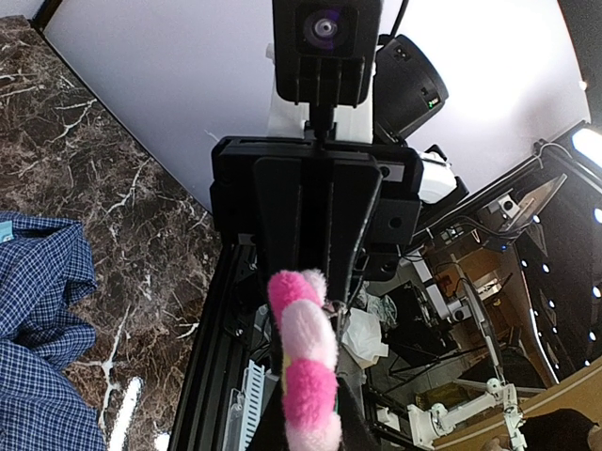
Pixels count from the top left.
Judging by eye, the point at (340,81) is 0.11 metres from the camera.
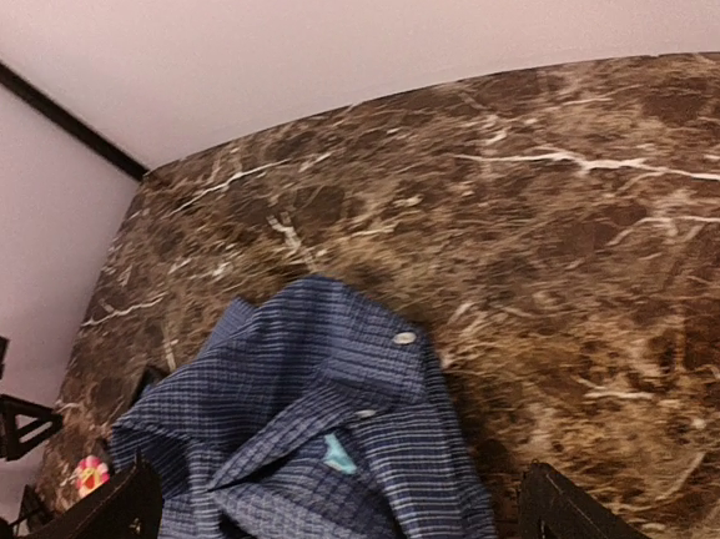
Judging by eye, the point at (63,159) is 0.70 metres from the camera.
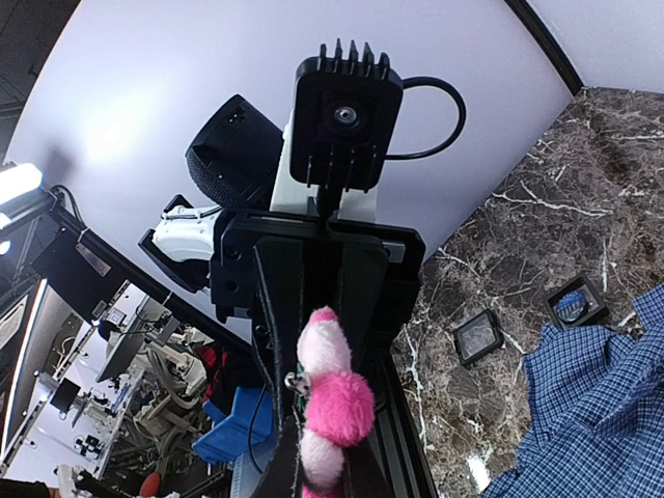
Judging by eye, the point at (487,460) is 0.34 metres from the camera.
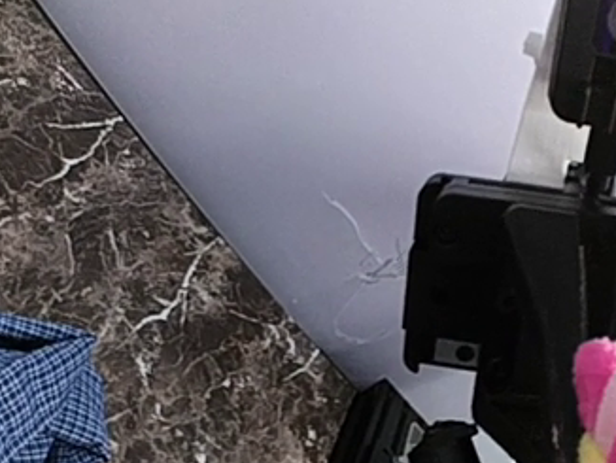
Judging by eye, the point at (603,235) is 0.16 metres from the camera.
